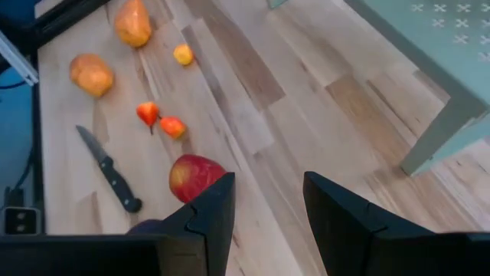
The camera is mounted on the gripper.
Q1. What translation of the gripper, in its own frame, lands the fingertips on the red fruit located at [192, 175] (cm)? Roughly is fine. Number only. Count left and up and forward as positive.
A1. [+7, -7, +14]

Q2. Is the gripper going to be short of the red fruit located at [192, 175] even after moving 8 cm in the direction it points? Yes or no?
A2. Yes.

